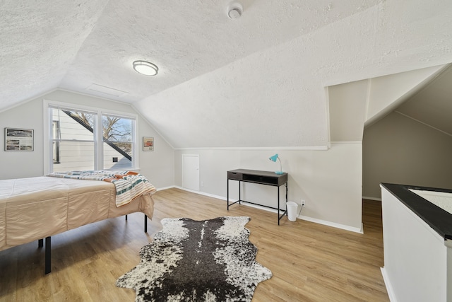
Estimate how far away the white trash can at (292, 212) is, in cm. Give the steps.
Edge pixels: (292, 201), (292, 221)
True size ≈ 36.4 cm
Size in the image = 221 − 201 = 20 px
Focal length ≈ 160 px
Depth = focal length × true size ÷ size in the image = 160 × 36.4 ÷ 20 = 291.2 cm
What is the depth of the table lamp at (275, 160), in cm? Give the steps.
Edge pixels: (272, 155), (281, 174)
True size ≈ 39.7 cm
Size in the image = √((281 − 272)² + (174 − 155)²) = 21 px
Depth = focal length × true size ÷ size in the image = 160 × 39.7 ÷ 21 = 302.5 cm
